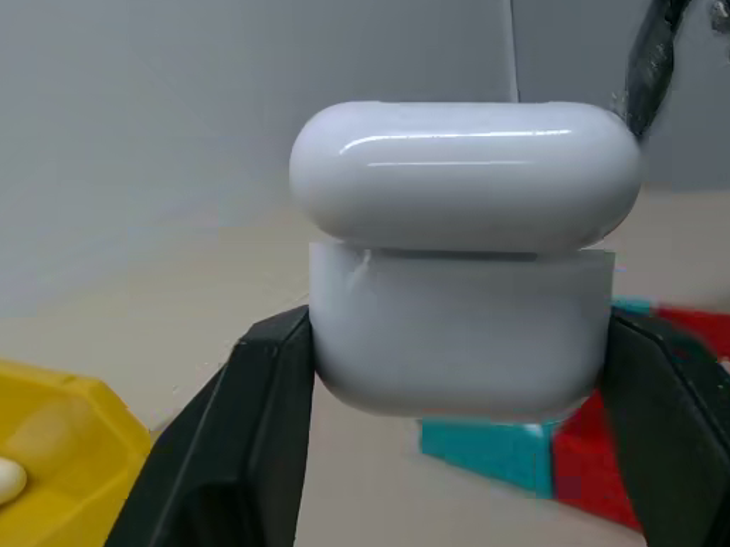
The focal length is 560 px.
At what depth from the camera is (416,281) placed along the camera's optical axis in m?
0.09

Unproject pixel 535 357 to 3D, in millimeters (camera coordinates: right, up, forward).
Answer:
(27, -13, 85)

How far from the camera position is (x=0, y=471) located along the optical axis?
0.953ft

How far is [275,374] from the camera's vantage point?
75 mm

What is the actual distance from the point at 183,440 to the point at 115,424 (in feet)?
0.64

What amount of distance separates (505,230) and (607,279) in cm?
2.1

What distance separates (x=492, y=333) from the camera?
0.282 feet

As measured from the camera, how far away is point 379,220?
0.08 metres

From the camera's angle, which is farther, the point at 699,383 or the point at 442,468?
the point at 442,468

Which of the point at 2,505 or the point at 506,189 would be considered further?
the point at 2,505

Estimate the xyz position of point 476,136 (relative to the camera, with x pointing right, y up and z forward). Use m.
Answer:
(0.015, 0.019, 0.076)

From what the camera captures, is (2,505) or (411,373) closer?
(411,373)

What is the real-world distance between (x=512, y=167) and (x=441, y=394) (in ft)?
0.12

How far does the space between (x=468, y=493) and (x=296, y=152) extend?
209 mm

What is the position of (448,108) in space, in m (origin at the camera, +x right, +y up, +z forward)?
(0.012, 0.024, 0.080)

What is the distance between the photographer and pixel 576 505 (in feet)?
0.72

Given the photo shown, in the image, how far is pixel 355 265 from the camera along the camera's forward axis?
0.291 feet

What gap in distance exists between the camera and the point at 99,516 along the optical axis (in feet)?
0.72

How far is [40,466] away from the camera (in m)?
0.28

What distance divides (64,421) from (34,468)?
5.8cm
